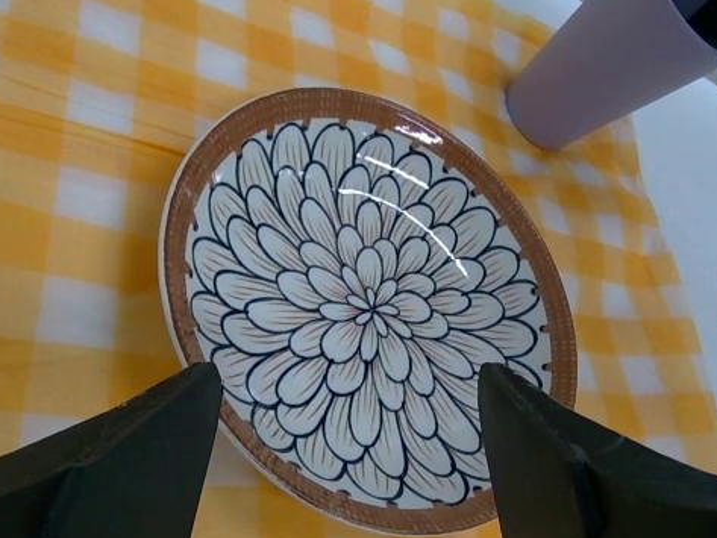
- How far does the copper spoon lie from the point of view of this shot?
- copper spoon not visible
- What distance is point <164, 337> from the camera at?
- 22.6 cm
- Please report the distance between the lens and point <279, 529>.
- 21.2 cm
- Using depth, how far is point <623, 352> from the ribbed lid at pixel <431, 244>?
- not in view
